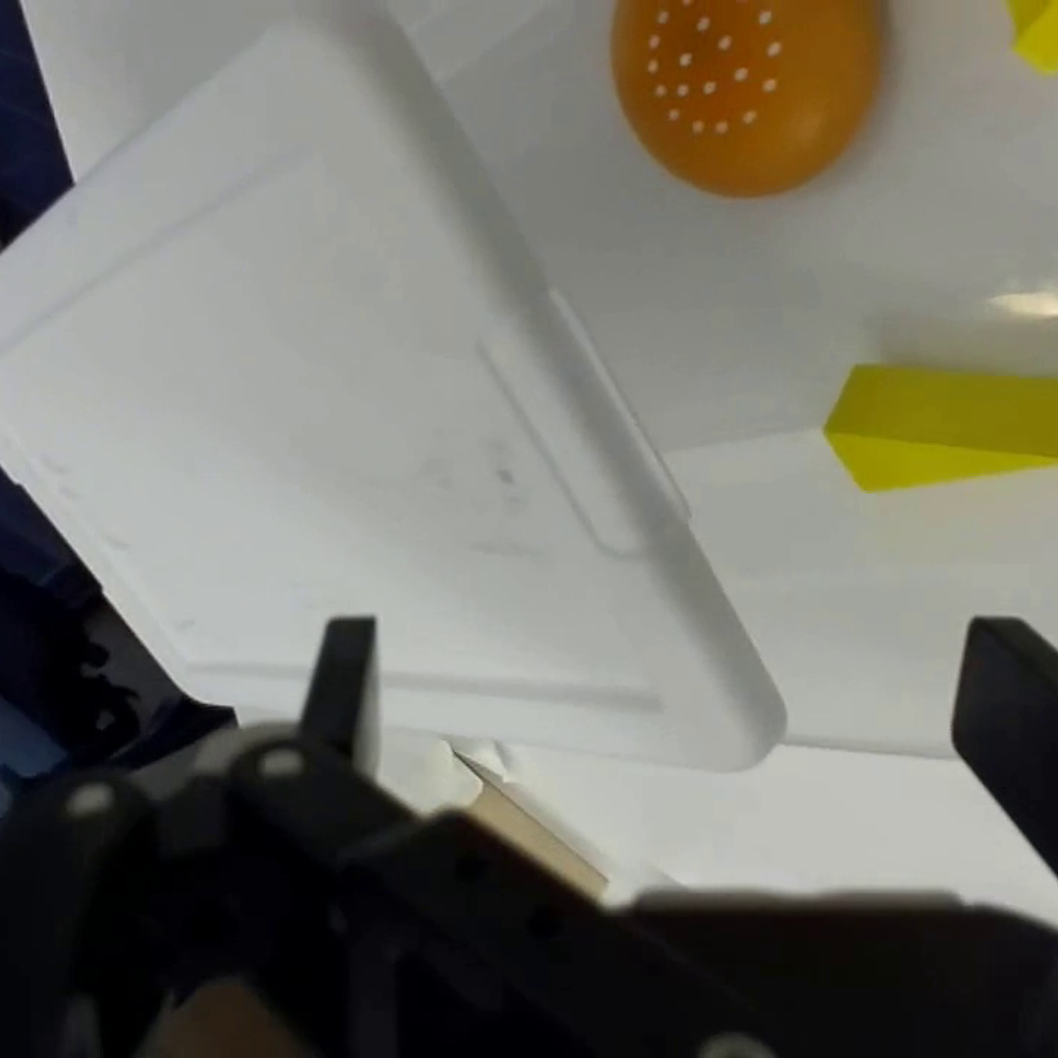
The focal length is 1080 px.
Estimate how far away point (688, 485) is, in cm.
40.1
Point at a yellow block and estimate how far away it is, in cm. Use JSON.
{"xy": [961, 423], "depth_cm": 29.9}
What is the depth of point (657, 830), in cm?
60.7
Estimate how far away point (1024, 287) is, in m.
0.281
